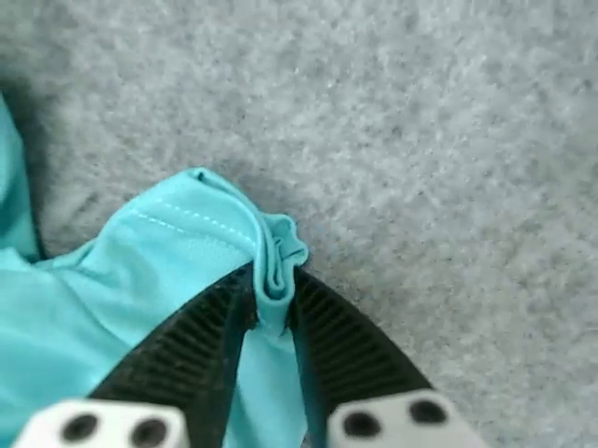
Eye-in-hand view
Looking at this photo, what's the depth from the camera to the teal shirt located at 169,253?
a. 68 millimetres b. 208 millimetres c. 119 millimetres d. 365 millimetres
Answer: c
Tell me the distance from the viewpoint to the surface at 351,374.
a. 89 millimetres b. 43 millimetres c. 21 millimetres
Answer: a
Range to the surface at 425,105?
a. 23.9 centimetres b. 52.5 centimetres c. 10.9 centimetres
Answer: c
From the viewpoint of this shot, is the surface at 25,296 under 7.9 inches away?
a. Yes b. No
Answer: a
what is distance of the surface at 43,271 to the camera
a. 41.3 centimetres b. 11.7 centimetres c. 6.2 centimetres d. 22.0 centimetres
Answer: b
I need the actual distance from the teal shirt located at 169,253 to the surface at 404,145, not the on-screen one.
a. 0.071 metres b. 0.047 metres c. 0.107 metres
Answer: a
